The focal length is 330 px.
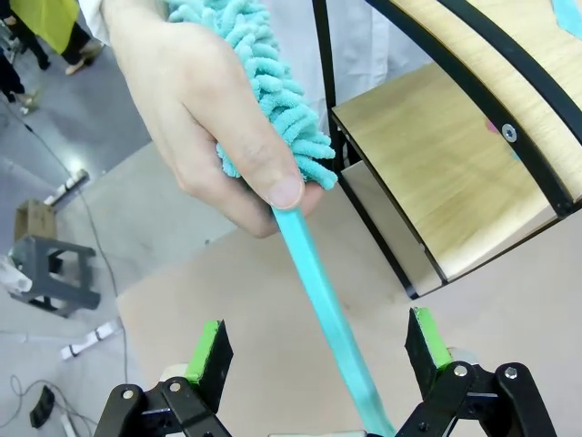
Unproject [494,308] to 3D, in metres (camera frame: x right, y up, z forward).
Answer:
(0.269, -0.113, 0.379)

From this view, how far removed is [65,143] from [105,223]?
2.682ft

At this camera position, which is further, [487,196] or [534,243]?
[534,243]

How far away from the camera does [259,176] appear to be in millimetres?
124

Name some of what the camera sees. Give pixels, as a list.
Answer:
- teal duster [265, 84]

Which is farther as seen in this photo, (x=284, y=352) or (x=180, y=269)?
(x=180, y=269)

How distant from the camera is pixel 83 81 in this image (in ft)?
6.66

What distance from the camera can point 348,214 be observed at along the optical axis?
45.3cm

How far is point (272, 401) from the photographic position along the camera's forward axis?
0.39 m

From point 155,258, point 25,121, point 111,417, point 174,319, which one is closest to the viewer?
point 111,417

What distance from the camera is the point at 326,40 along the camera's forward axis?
0.24 meters

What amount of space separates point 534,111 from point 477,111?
0.24 metres

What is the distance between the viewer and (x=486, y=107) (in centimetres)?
11.1

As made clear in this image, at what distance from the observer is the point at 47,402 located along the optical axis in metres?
1.29

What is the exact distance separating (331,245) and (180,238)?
1215 mm

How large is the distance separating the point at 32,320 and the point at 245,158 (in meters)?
2.17

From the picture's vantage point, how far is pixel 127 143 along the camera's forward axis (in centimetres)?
172.2

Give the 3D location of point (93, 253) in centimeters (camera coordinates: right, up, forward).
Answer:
(-108.3, -15.7, 154.4)
